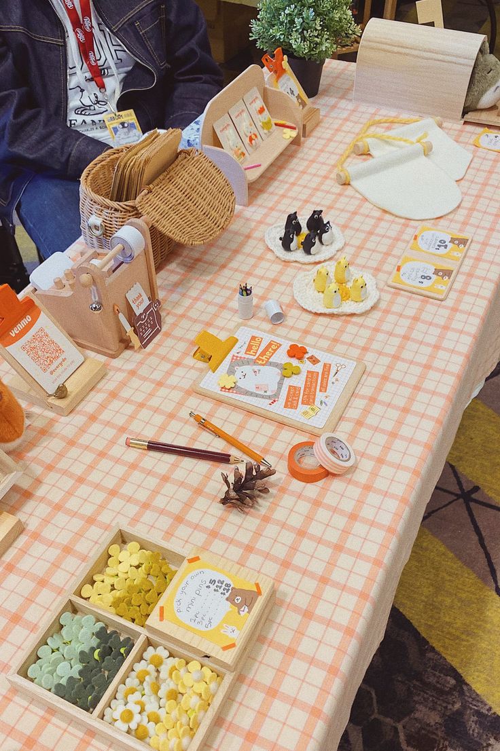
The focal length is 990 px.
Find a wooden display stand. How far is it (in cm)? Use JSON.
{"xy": [268, 145], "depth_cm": 175.2}
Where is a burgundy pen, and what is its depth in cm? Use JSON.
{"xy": [183, 451], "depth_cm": 130.8}
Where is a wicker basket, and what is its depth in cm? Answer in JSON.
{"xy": [159, 203], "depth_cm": 146.9}
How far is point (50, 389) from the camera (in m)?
1.353
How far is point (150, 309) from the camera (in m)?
1.436
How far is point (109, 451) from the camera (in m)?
1.320
